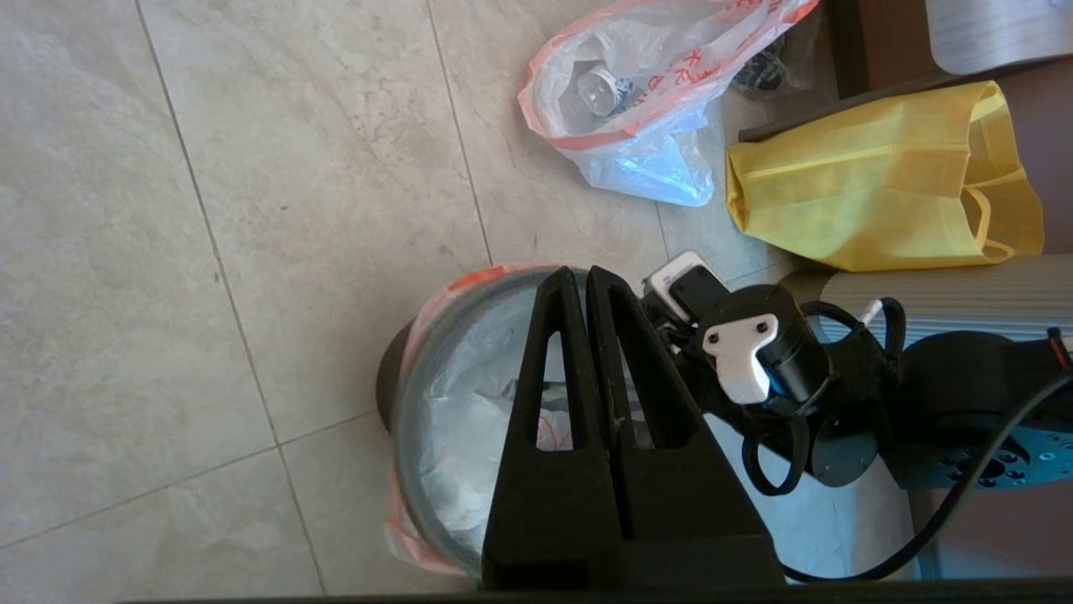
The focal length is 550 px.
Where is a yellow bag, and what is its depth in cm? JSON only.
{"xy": [879, 185], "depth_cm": 76.0}
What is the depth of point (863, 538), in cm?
112.7
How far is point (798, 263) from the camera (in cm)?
100.7
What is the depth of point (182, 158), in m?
0.566
